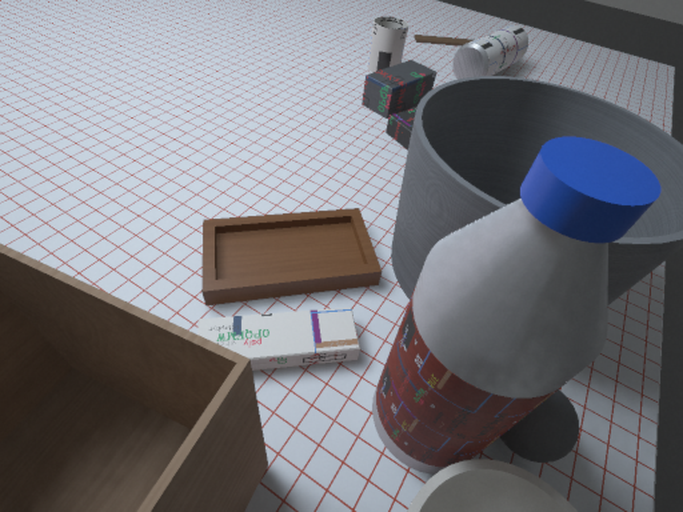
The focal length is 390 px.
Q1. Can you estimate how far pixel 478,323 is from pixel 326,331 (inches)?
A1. approx. 5.4 inches

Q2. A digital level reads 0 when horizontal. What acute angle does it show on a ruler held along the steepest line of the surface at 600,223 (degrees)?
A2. approx. 90°

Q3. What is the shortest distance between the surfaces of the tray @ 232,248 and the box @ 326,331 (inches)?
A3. approx. 0.8 inches

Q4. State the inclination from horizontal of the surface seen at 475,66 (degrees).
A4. approx. 90°

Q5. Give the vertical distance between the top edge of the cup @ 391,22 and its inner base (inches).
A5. approx. 2.1 inches

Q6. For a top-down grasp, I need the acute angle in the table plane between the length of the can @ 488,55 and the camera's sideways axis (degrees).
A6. approx. 47°

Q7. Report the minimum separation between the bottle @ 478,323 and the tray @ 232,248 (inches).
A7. approx. 2.5 inches

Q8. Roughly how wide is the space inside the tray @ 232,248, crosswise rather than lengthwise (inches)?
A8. approx. 2.1 inches

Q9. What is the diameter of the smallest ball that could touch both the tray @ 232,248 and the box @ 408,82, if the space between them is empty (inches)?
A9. approx. 7.3 inches

